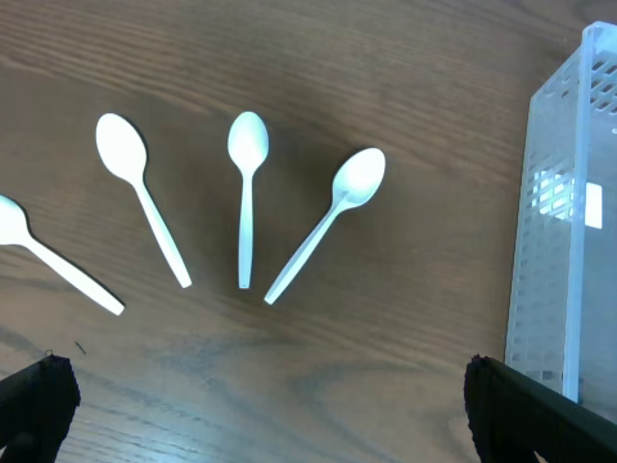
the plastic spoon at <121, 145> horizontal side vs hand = left
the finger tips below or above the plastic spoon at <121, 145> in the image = below
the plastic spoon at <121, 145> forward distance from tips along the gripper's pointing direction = 29 centimeters
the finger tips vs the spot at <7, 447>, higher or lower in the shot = higher
